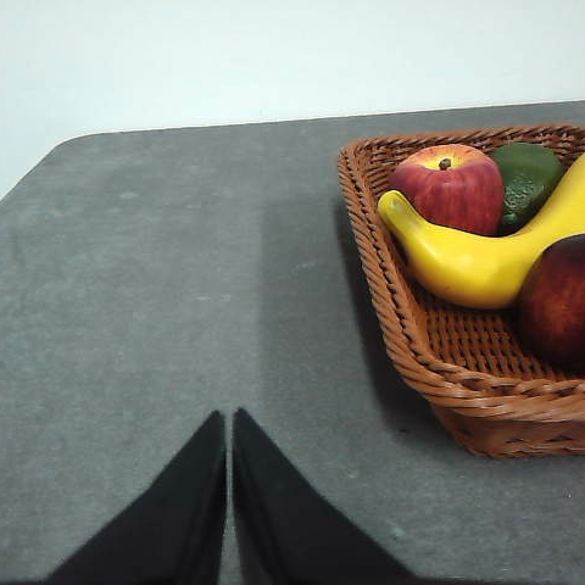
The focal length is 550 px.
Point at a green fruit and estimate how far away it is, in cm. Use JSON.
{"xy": [530, 170], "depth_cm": 36.4}
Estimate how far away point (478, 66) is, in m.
0.66
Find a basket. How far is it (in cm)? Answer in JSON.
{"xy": [506, 402], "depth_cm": 19.6}
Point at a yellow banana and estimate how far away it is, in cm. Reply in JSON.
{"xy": [468, 268], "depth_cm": 29.2}
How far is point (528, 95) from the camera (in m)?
0.67
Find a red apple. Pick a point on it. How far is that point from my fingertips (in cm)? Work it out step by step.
Where the fingertips would meet: at (234, 426), depth ≈ 12.3 cm
Red apple: at (452, 183), depth ≈ 32.4 cm
Forward = object depth - fingertip depth = 32.4 - 12.3 = 20.1 cm
Right of the fingertips ≈ 12.9 cm
Down from the fingertips ≈ -9.4 cm
Total distance = √(forward² + right² + down²) = √(20.1² + 12.9² + (-9.4)²) = 25.7 cm
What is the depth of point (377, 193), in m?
0.39
